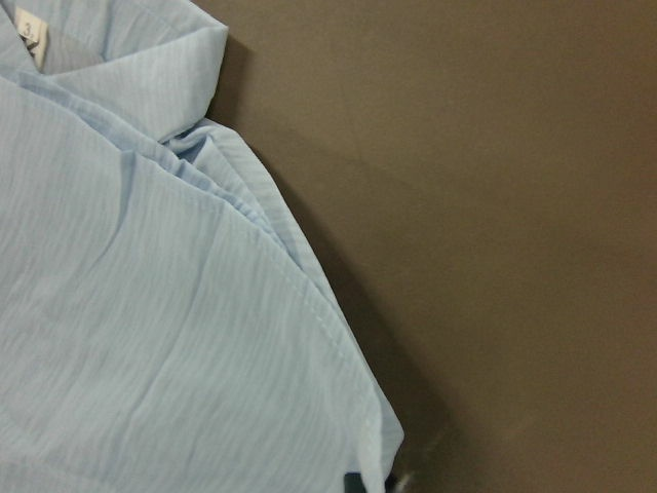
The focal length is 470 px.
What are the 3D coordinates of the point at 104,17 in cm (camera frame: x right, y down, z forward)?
(-10.6, -10.6, 22.2)

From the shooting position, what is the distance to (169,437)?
20.1 cm

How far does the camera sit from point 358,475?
0.152 meters

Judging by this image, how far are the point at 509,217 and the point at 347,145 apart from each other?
6.8 cm

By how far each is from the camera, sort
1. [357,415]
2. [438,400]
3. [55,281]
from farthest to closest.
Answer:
1. [55,281]
2. [438,400]
3. [357,415]

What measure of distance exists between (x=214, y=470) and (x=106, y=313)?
8.8cm

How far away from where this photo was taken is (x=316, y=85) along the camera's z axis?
0.195m

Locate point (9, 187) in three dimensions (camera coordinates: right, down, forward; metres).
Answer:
(-0.164, -0.030, 0.243)

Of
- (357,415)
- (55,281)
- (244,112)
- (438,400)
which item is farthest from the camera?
(55,281)

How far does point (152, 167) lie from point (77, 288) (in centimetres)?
7.1

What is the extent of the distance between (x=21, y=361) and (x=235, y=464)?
0.426 ft

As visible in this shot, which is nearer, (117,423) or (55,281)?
(117,423)

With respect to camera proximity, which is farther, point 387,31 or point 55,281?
point 55,281

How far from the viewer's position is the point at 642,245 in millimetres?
162

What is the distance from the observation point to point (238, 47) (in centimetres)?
20.4

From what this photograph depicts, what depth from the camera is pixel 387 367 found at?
19.0 centimetres

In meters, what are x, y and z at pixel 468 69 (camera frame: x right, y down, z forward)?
(0.052, -0.065, 0.176)

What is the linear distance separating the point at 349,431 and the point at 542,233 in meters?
0.098

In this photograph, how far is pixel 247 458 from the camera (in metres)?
0.187

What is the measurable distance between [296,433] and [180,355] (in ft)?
0.208

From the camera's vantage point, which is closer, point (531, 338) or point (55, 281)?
point (531, 338)

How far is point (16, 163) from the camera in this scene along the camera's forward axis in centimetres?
24.1

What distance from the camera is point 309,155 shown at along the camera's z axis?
0.646 feet
